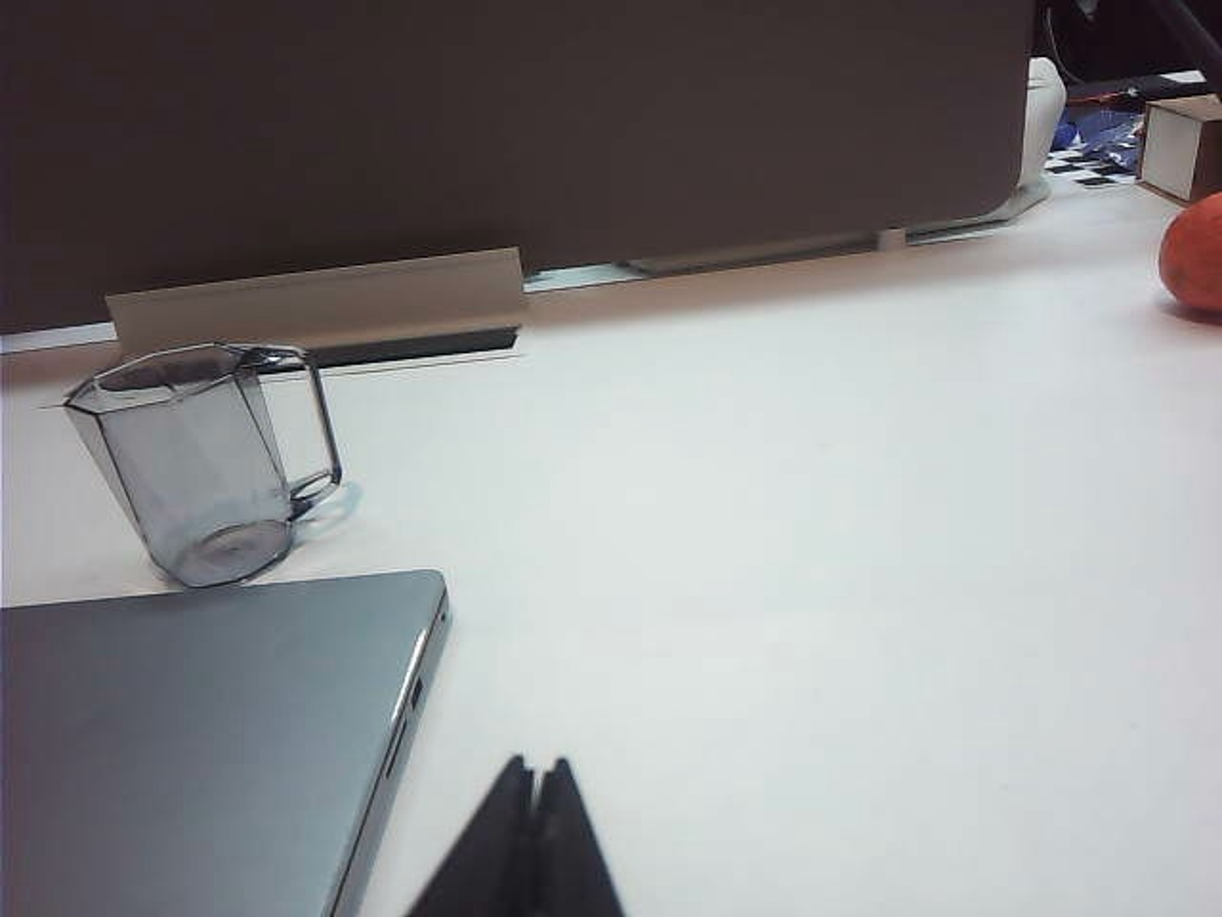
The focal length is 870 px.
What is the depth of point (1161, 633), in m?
0.320
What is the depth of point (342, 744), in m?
0.299
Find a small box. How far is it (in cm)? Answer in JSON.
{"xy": [1180, 151], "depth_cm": 73.9}
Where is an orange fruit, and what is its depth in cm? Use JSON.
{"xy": [1190, 256], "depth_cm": 52.4}
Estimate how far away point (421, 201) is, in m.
0.730
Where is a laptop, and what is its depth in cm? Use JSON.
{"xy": [210, 740], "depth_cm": 30.7}
